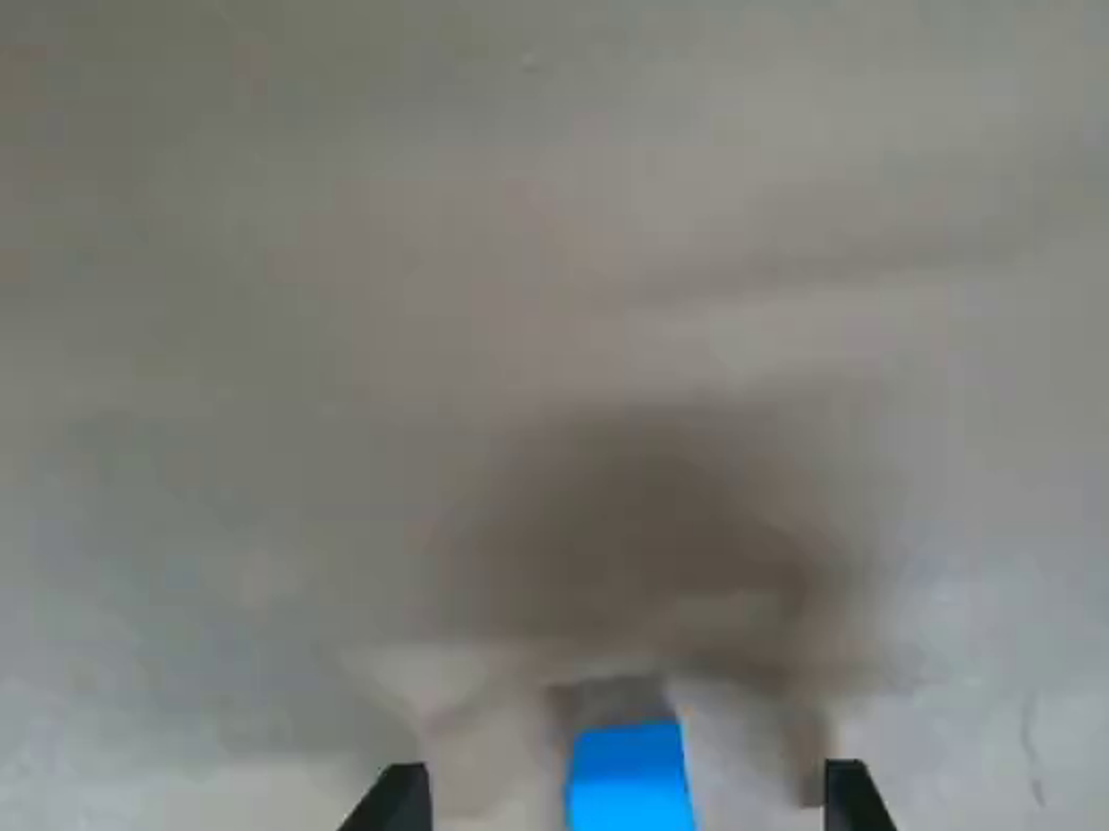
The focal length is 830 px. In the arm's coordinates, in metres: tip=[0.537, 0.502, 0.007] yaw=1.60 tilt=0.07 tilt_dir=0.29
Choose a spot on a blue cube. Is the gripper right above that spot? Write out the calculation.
Blue cube: at (627, 825)
Spot straight below the gripper: (633, 778)
Offset right in the picture ≈ 0.000 m
Offset up in the picture ≈ 0.003 m
Picture right, in the arm's axes = (cos(yaw), sin(yaw)) = (cos(1.60), sin(1.60)) = (-0.029, 1.000)
Picture up, in the arm's axes = (-sin(yaw), cos(yaw)) = (-1.000, -0.029)
Move = offset right × picture right + offset up × picture up = 0.000 × (-0.029, 1.000) + 0.003 × (-1.000, -0.029) = (-0.003, 0.000) m
Goal = tip + move = (0.537, 0.502) + (-0.003, 0.000) = (0.534, 0.502) m
Length of the move = √((-0.003)² + 0.000²) = 0.003 m
Lined up (within 0.02 m)? 0.003 < 0.02, so yes
